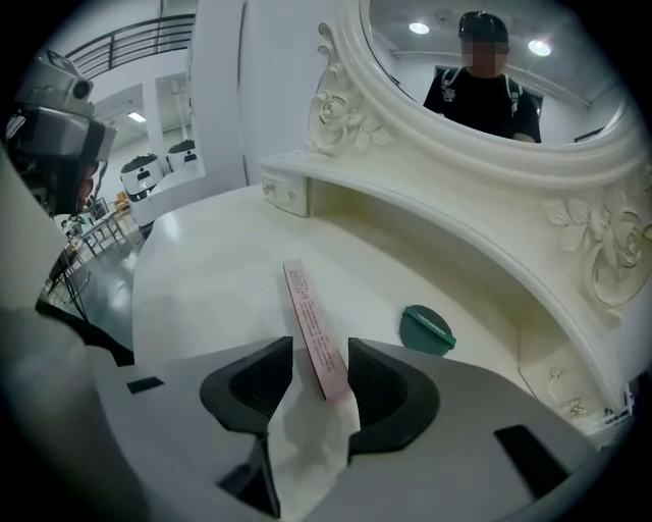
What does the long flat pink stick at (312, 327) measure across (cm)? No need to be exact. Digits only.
2
